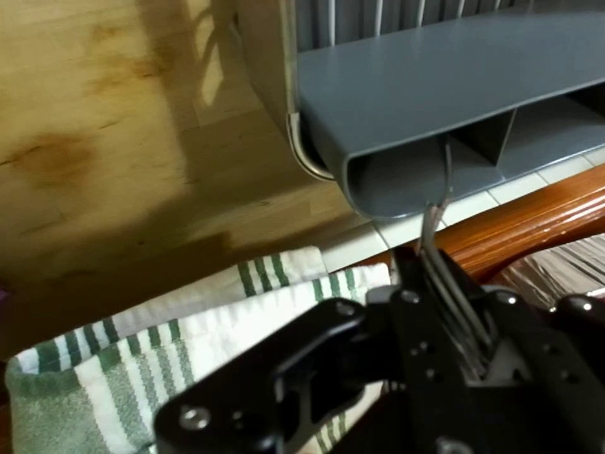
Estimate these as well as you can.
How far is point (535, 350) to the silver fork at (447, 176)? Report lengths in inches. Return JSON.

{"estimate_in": 6.9}

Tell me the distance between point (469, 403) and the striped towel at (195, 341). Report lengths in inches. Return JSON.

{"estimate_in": 9.0}

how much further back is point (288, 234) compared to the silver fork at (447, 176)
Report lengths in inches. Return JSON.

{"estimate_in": 8.6}

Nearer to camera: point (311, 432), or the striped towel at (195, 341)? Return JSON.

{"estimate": "point (311, 432)"}

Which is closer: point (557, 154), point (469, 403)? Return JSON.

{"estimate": "point (469, 403)"}

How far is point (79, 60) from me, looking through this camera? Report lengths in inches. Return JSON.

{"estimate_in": 11.1}

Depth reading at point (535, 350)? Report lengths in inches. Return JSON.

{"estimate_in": 3.7}

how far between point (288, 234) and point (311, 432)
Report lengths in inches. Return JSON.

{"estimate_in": 14.6}

